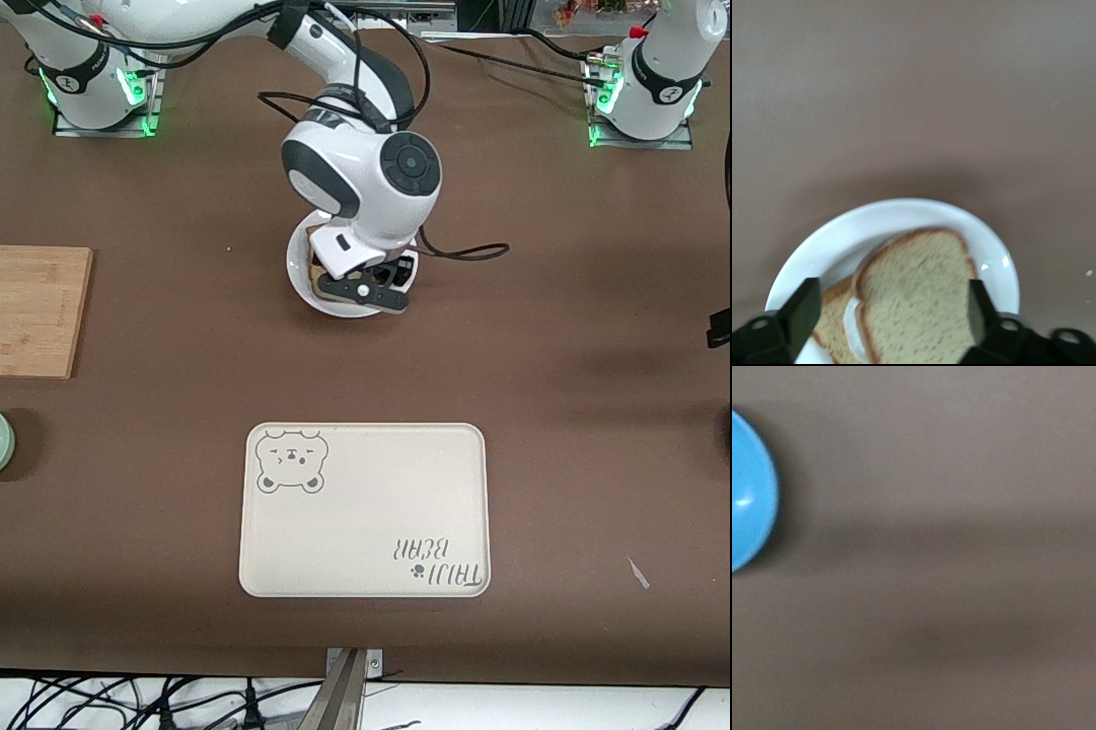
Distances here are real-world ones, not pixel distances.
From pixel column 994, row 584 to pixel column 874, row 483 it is 12.7cm.
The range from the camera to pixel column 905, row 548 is 47.1cm.
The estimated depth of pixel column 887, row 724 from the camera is 50.3cm.
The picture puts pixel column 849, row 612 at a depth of 48.5cm.
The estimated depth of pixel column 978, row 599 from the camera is 47.5cm.
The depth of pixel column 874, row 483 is 46.2cm.
